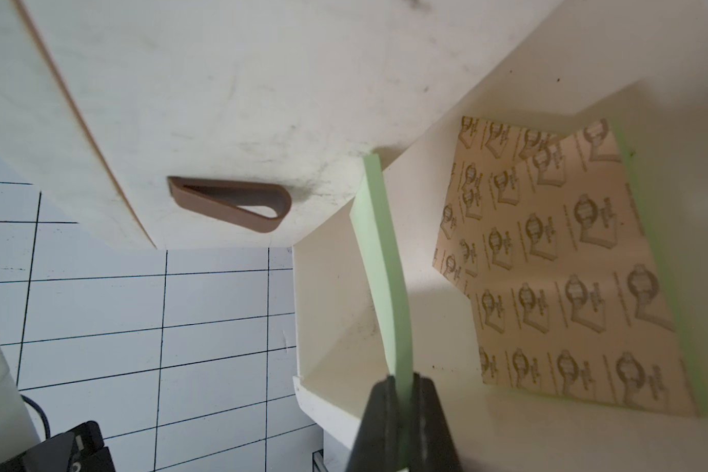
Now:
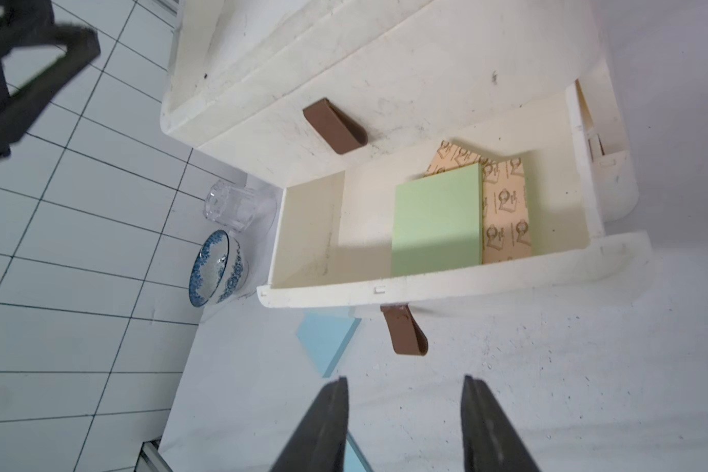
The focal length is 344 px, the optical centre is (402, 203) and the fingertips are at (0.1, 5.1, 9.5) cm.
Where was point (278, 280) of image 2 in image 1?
[309, 370]
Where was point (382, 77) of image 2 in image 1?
[191, 119]
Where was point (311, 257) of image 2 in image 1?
[349, 320]
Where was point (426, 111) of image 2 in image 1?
[337, 128]
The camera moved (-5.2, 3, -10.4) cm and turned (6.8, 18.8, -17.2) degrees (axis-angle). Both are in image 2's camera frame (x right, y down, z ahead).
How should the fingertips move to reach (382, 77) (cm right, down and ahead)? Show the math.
Same point in image 1: (191, 119)
Lens distortion: small
With the camera's turn undone = (191, 119) rotated by (-6.8, -18.8, 17.2) degrees = (47, 50)
Disparity in x = 47 - 382 = -335 px
Pixels from centre = 47 - 402 = -355 px
Depth = (focal length * move right - pixels from centre * move ahead) / disparity = (344 * (-5.2) - (-355) * (-10.4)) / (-335) = (-1788.8 - 3692) / (-335) = -5480.8 / (-335) = 16.4 cm
Right of the camera: about -0.9 cm
Down from the camera: about -5.6 cm
From the fingertips = (right, down, depth) - fingertips = (-0.9, -5.6, 16.4) - (0.1, 5.1, 9.5) = (-1.0, -10.7, 6.9) cm
Would closing now pinch that exact spot? no
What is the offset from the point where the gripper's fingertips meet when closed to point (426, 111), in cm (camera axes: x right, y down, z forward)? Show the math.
Same point in image 1: (337, 128)
Lens distortion: small
With the camera's turn undone = (337, 128) rotated by (-6.8, -18.8, 17.2) degrees = (235, 128)
Disparity in x = 235 - 426 = -191 px
Pixels from centre = 235 - 402 = -167 px
Depth = (focal length * move right - pixels from centre * move ahead) / disparity = (344 * (-5.2) - (-167) * (-10.4)) / (-191) = (-1788.8 - 1736.8) / (-191) = -3525.6 / (-191) = 18.5 cm
Right of the camera: about 1.3 cm
Down from the camera: about -4.6 cm
From the fingertips = (right, down, depth) - fingertips = (1.3, -4.6, 18.5) - (0.1, 5.1, 9.5) = (1.2, -9.7, 9.0) cm
Would closing now pinch that exact spot? no
